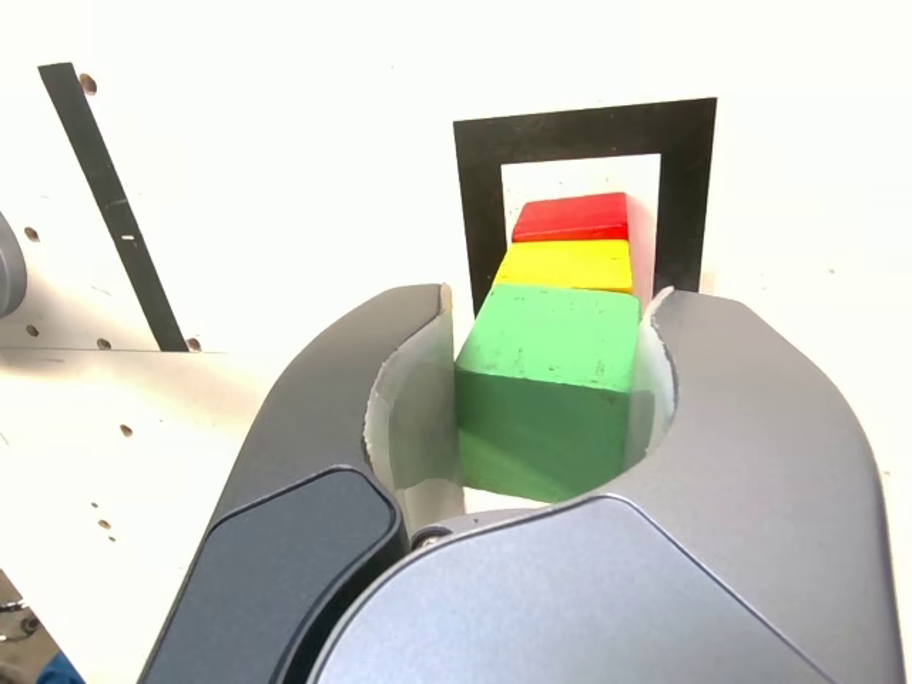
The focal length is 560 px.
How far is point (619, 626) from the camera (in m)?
0.050
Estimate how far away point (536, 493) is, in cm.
12.5
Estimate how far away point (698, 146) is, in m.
0.207
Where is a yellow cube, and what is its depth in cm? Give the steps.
Pixel: (563, 265)
Opposite edges: (500, 266), (631, 266)
Span in pixels = 631 - 500 = 131 px
Actual span ~ 4.1 cm
Depth = focal length * actual span / span in pixels = 560 * 4.1 / 131 = 17.5 cm
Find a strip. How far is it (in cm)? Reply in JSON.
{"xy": [107, 198], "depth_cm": 27.9}
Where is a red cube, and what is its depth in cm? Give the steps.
Pixel: (573, 217)
Opposite edges: (517, 218), (627, 216)
Span in pixels = sqrt((627 - 517)**2 + (218 - 216)**2) = 110 px
Actual span ~ 4.0 cm
Depth = focal length * actual span / span in pixels = 560 * 4.0 / 110 = 20.4 cm
